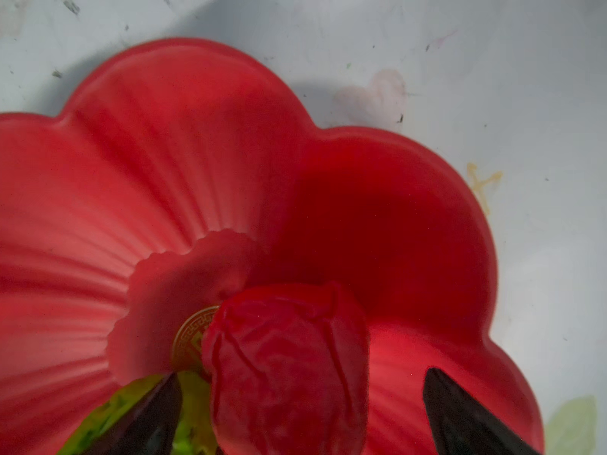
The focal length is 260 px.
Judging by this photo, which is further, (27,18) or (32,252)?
(27,18)

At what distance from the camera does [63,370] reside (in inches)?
5.22

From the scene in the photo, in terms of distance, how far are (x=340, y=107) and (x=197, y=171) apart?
0.255 feet

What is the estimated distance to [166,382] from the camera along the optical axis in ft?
0.282

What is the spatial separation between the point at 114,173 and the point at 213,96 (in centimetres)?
5.4

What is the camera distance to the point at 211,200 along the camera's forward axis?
0.415 feet

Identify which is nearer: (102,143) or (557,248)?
(102,143)

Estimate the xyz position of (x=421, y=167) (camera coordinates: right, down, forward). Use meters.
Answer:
(0.039, -0.018, 0.085)

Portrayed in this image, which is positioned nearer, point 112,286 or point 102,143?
point 102,143

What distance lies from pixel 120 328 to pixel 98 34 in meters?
0.148

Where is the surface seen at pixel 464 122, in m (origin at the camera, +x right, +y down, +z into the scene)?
(0.082, -0.050, 0.134)

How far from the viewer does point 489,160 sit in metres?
0.135

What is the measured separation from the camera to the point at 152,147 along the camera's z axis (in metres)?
0.104

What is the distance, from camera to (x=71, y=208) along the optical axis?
113 mm

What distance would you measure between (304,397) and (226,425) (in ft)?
0.090

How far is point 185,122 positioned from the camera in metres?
0.099

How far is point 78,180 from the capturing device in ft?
0.344
